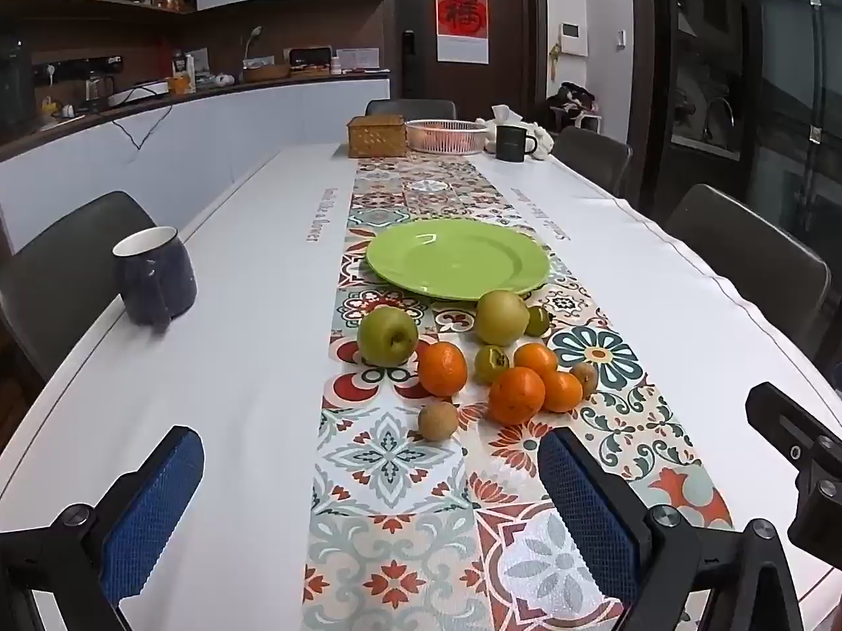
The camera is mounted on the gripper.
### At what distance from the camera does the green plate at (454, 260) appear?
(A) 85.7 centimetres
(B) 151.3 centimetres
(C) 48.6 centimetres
(C)

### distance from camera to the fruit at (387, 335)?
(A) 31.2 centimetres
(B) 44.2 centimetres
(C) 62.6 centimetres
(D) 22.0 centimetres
(A)

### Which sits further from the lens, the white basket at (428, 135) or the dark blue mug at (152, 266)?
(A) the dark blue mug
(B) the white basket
(B)

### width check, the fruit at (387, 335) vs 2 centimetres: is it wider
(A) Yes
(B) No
(A)

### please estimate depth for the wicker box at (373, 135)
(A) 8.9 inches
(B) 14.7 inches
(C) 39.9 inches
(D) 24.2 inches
(C)

